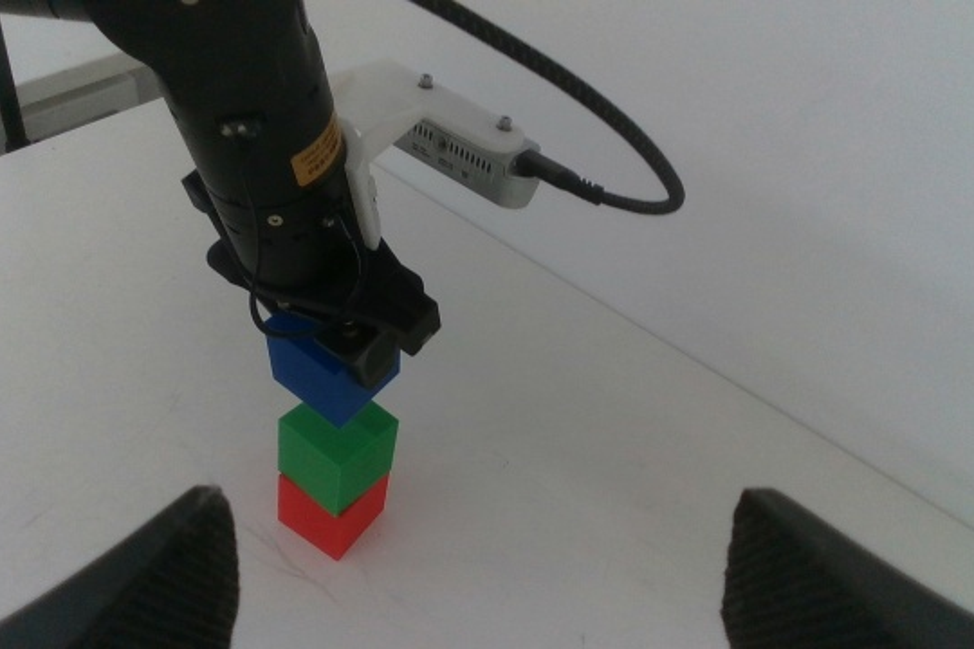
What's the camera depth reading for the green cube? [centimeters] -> ~45.1 centimetres
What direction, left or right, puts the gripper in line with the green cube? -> left
